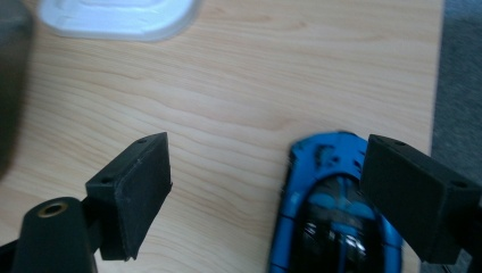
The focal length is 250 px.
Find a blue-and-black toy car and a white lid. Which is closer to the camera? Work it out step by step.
Blue-and-black toy car: at (332, 209), depth ≈ 12.8 cm
White lid: at (118, 17), depth ≈ 24.0 cm
Compare the depths: 12.8 < 24.0
Closer to the camera: blue-and-black toy car
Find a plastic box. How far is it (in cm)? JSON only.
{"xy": [13, 74], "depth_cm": 23.6}
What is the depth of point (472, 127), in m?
0.765
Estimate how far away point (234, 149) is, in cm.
17.8
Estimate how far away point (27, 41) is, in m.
0.253
